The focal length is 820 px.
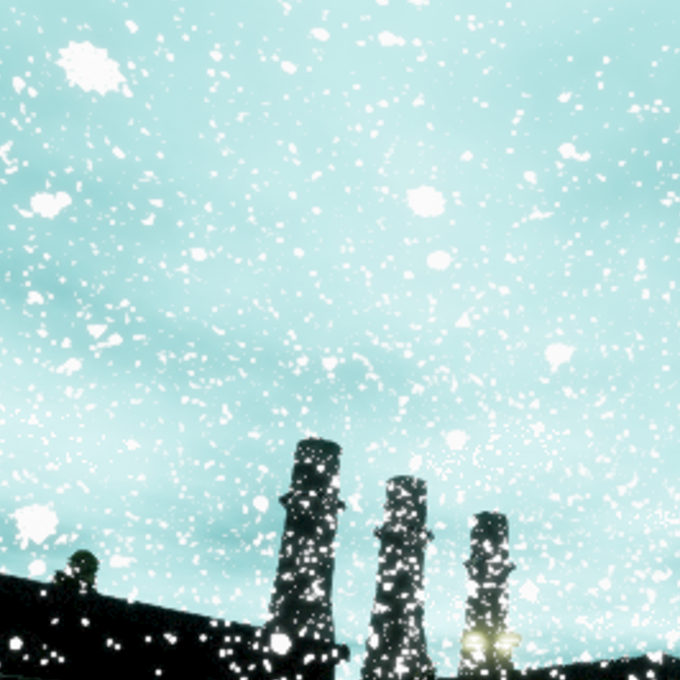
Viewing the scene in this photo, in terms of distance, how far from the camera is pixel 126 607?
3047cm

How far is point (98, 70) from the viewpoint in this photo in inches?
120

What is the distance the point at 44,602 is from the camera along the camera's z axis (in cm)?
2890

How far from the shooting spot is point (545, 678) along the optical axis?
1512 inches

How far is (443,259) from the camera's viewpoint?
20.3 ft

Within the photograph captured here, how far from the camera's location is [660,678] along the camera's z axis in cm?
3348
